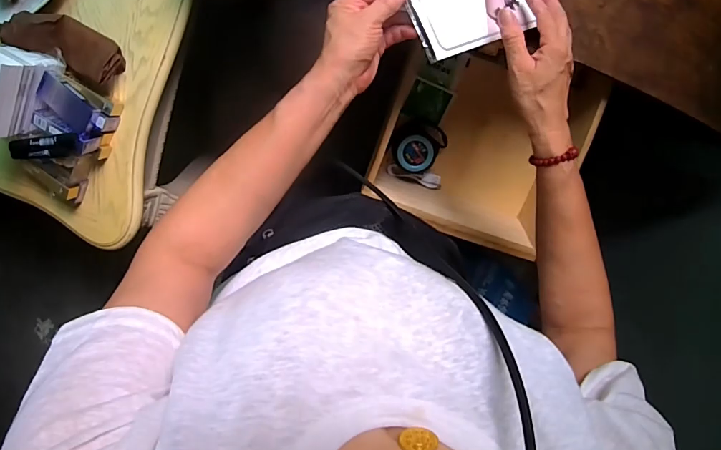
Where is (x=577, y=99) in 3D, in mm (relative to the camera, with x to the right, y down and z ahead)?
(302, -157, 536)

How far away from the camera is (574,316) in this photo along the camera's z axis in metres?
0.375

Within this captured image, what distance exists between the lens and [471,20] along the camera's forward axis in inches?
14.62

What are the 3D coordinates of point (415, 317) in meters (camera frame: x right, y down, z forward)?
(0.036, 0.061, 0.281)

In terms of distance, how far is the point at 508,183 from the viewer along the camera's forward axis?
636 millimetres

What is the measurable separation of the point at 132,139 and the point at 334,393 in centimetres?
52.0

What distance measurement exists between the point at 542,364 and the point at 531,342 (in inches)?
0.70

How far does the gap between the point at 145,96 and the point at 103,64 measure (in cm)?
7.9

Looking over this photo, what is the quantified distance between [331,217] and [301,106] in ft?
0.377

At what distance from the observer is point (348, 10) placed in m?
0.350

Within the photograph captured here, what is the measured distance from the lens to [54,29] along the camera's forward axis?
49.7 cm

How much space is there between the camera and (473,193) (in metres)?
0.643

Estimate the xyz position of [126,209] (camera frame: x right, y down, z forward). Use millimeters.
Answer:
(-350, -13, 601)

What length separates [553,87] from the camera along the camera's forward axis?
13.62 inches

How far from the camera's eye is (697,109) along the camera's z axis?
43.8 centimetres

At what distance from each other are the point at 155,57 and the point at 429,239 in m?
0.444

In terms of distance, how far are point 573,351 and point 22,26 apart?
0.816 meters

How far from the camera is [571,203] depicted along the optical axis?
0.364 meters
